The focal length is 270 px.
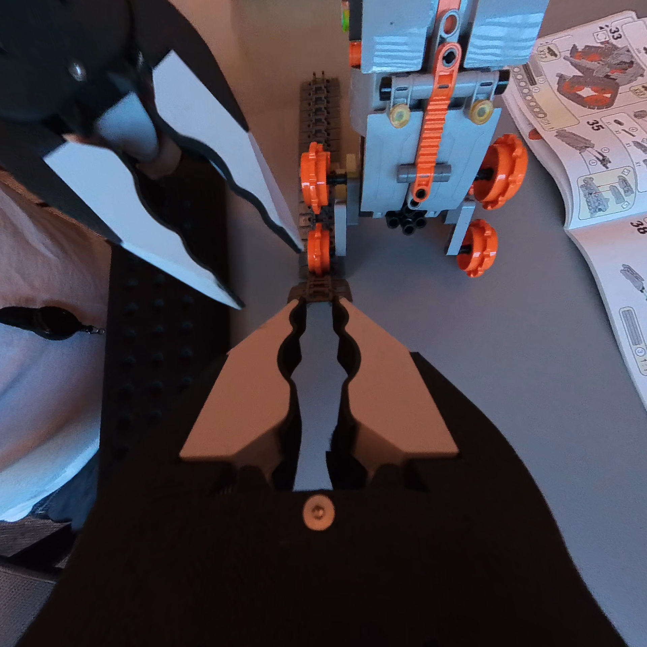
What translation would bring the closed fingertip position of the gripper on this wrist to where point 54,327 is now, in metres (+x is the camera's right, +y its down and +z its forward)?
(-0.226, 0.017, 0.077)

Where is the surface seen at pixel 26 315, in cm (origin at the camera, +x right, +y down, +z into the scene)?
(-24.1, -0.6, 22.1)

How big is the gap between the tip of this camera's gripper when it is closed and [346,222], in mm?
61

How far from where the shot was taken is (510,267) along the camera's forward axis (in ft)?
0.686

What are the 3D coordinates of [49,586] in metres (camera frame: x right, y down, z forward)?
(-0.296, 0.284, 0.293)

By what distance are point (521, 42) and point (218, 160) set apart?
0.132 meters

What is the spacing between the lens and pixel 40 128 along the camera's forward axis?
11.2 cm

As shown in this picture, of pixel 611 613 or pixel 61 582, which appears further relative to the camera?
pixel 611 613

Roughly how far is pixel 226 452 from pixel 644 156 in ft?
1.052

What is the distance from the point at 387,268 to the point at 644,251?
17.7 cm

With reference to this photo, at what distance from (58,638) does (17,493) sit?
358mm

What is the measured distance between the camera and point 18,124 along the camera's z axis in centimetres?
11.0

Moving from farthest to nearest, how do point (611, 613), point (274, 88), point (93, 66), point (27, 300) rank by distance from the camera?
point (274, 88)
point (27, 300)
point (611, 613)
point (93, 66)

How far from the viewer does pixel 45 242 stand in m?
0.255

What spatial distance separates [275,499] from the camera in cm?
5.2

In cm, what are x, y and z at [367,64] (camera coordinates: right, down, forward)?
(1.7, -10.2, 10.7)

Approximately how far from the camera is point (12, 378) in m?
0.221

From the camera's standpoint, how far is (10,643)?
286mm

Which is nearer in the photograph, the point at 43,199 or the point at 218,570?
the point at 218,570

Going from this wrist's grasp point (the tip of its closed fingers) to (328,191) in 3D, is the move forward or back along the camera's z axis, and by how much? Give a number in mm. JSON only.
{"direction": "forward", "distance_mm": 23}

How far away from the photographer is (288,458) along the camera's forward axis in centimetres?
19.9

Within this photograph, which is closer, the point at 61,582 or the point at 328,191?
the point at 61,582

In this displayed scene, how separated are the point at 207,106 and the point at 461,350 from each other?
0.696 feet

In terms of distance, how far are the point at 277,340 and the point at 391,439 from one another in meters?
0.053

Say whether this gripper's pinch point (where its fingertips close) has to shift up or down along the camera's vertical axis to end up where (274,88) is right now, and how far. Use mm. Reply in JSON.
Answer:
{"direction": "up", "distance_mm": 222}

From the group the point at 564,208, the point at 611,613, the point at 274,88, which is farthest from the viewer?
the point at 274,88

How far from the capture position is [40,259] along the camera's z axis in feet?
0.809
